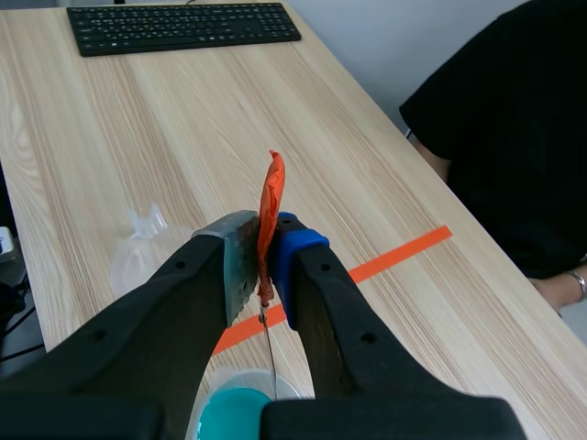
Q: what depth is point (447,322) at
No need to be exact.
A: roughly 467 millimeters
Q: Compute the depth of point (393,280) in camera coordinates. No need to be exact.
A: roughly 483 millimeters
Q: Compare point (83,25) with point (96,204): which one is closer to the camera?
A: point (96,204)
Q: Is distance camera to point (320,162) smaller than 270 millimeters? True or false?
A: false
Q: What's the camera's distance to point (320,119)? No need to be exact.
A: roughly 622 millimeters
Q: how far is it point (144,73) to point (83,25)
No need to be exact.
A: roughly 136 millimeters
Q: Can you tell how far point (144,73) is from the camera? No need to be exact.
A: roughly 586 millimeters
